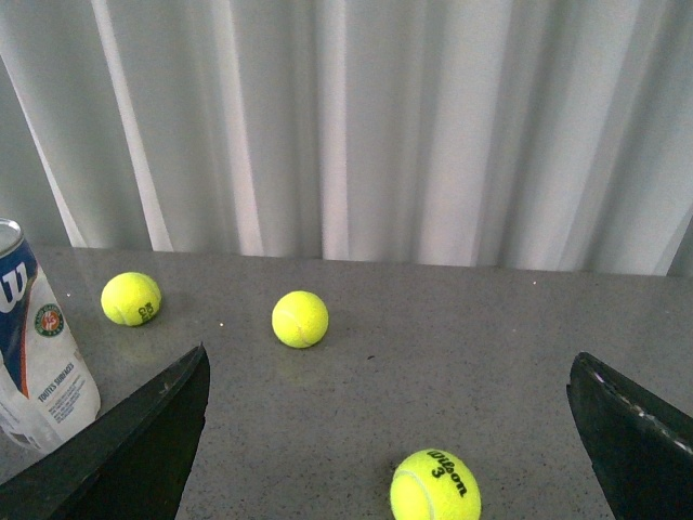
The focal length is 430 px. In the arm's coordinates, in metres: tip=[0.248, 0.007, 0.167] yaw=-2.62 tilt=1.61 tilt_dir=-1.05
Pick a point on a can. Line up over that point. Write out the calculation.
Can: pixel (49, 392)
Going straight down, the gripper lands: below the picture
Offset right in the picture ≈ -0.267 m
Offset up in the picture ≈ 0.194 m
Picture right, in the arm's axes = (cos(yaw), sin(yaw)) = (cos(-2.62), sin(-2.62)) = (-0.867, -0.498)
Picture up, in the arm's axes = (-sin(yaw), cos(yaw)) = (0.498, -0.867)
Move = offset right * picture right + offset up * picture up = -0.267 * (-0.867, -0.498) + 0.194 * (0.498, -0.867) = (0.328, -0.035) m
Target = tip + move = (0.248, 0.007) + (0.328, -0.035) = (0.576, -0.028) m
Length of the move = sqrt(0.328^2 + (-0.035)^2) = 0.330 m
Lined up already (within 0.02 m)? 0.330 >= 0.02, so no
